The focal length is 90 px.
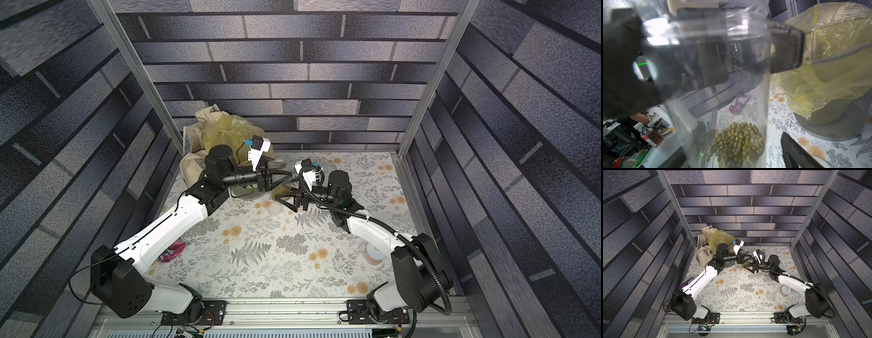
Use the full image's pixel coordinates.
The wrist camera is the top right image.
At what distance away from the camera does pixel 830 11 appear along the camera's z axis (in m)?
0.280

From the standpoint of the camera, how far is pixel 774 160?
0.316 metres

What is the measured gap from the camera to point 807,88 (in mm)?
196

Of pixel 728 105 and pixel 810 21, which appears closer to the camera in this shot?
pixel 728 105

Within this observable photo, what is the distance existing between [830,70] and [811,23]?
0.736ft

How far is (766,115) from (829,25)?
384 millimetres

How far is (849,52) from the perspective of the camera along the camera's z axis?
0.153 m

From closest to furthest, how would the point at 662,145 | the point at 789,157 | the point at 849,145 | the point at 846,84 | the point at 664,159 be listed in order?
the point at 789,157 < the point at 846,84 < the point at 849,145 < the point at 664,159 < the point at 662,145

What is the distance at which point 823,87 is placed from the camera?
0.589 ft

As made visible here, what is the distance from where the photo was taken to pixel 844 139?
0.896 ft

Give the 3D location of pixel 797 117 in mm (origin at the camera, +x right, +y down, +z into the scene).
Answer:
(228, 118, 365)

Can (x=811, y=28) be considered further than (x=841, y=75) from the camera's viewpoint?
Yes

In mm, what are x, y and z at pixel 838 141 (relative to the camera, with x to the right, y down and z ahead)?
(297, 157, 279)

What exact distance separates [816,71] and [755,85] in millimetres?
185

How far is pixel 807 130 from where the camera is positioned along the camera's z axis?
33.2 cm

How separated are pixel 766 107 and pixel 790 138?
4.3 cm

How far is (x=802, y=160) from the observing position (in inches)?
2.64

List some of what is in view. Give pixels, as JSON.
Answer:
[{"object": "grey mesh bin", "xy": [835, 123]}]
